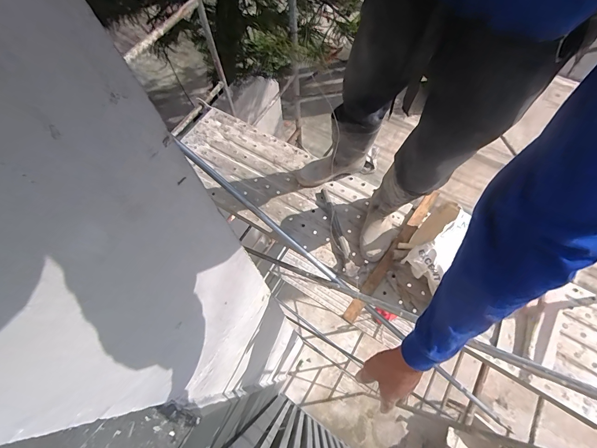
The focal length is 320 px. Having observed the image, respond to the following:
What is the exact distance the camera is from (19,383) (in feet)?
1.177

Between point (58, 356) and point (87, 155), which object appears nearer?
point (87, 155)

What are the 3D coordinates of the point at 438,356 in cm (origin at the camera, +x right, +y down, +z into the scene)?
(17.9, 17.0, 40.6)

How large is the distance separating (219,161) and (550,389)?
134.6cm

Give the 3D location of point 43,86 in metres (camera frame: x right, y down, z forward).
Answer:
(-0.183, -0.099, 0.228)

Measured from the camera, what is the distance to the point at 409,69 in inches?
22.88

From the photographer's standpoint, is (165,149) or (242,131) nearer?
(165,149)

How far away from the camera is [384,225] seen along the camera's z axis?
1091mm

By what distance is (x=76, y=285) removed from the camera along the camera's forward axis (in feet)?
1.153

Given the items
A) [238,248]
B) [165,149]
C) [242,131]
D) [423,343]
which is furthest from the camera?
[242,131]

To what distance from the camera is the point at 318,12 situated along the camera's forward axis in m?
2.014

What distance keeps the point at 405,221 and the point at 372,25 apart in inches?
27.10

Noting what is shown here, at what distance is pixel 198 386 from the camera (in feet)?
3.136

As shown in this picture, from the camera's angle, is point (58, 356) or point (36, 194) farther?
point (58, 356)

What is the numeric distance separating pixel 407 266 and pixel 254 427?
171.3 centimetres

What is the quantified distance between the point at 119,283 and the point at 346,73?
67.0cm

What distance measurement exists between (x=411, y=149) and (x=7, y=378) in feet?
2.389

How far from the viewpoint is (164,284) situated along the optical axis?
0.504 meters

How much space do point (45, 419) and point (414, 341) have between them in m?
0.515

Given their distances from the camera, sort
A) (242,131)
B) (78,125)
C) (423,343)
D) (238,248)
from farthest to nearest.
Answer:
(242,131) → (238,248) → (423,343) → (78,125)

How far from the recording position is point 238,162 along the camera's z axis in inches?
50.75

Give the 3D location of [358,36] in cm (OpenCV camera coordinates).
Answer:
(12.9, -40.2, 68.3)

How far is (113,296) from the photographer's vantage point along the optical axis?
1.360 feet
